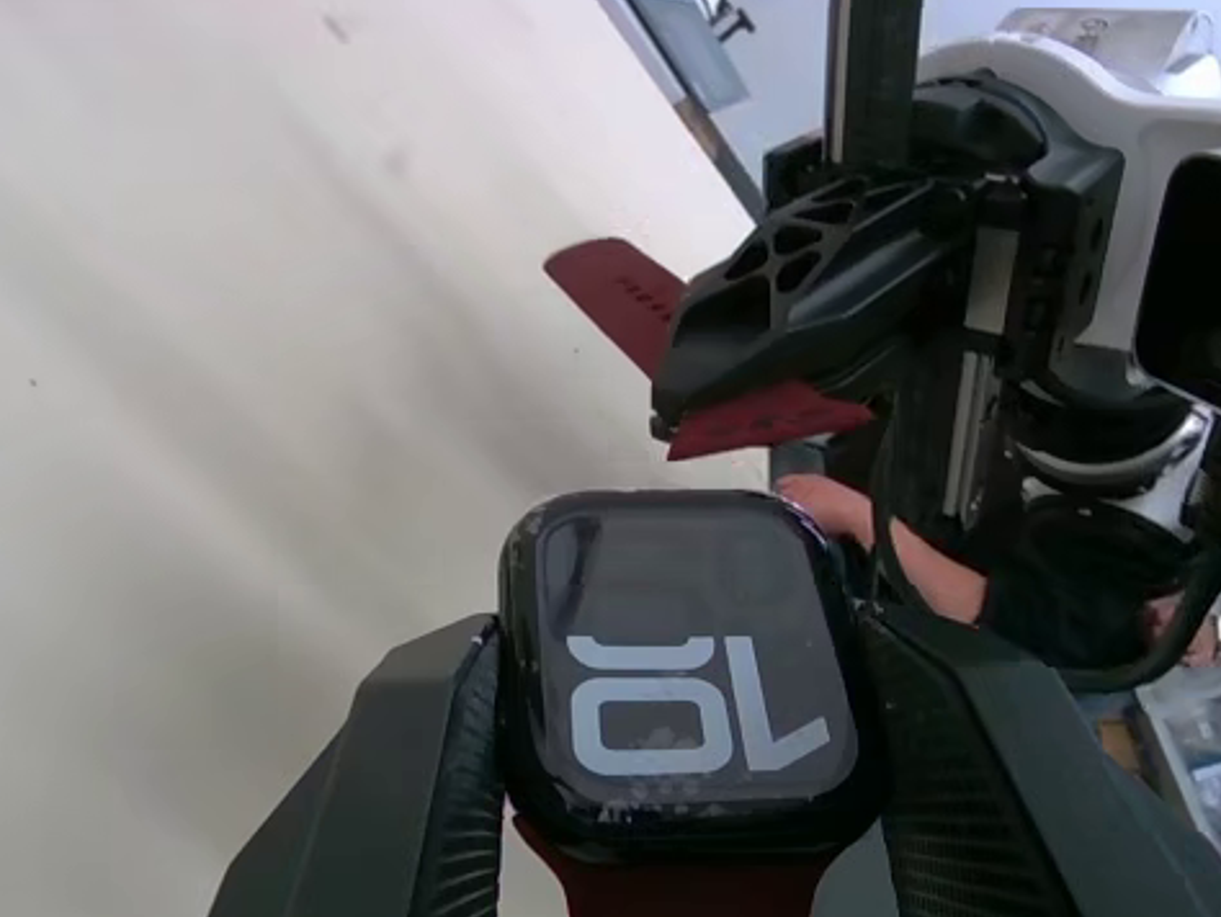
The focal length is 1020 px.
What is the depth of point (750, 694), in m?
0.090
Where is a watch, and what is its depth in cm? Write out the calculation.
Position in the image: (691, 750)
Edges: (519, 826), (866, 826)
Size in pixels = 866 - 519 = 347 px
Real size ≈ 2.9 cm
Distance from the camera = focal length × real size / size in pixels = 1020 × 2.9 / 347 = 8.5 cm
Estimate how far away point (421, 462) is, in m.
0.243
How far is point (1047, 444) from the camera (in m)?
0.302
